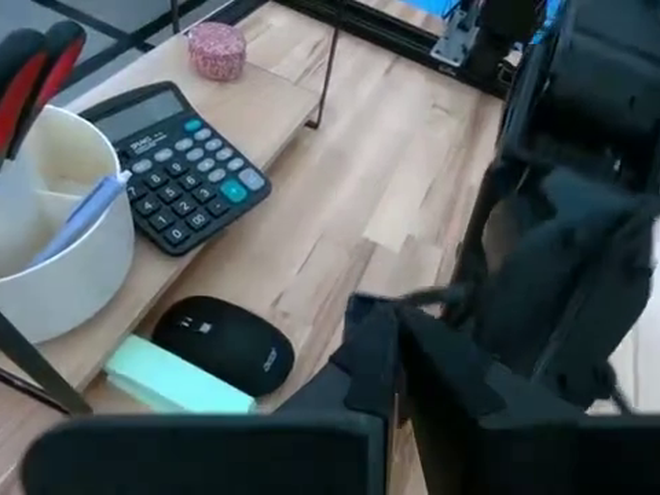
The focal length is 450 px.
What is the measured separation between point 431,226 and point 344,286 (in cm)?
14.6

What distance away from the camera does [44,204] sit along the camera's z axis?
28.5cm

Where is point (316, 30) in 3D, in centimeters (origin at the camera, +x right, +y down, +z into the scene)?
(-2.1, -36.8, 75.9)

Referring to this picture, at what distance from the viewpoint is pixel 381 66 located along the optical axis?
0.739 meters

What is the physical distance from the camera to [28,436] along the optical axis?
323 millimetres

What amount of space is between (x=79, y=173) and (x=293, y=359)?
0.218m

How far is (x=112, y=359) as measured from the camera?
0.330 meters

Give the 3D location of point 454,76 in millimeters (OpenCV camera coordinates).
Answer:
(210, -288, 735)

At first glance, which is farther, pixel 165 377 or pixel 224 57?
pixel 224 57

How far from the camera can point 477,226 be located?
227 mm

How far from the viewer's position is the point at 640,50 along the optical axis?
19.9 centimetres

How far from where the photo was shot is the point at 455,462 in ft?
0.213

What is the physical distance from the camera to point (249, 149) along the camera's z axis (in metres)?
0.474

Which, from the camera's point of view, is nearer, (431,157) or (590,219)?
(590,219)

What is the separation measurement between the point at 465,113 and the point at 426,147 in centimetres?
12.9

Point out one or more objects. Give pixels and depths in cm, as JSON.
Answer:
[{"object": "black computer mouse", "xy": [223, 345], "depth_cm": 36.0}, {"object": "mint-green block", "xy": [176, 381], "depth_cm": 31.7}]

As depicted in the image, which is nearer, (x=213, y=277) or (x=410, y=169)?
(x=213, y=277)
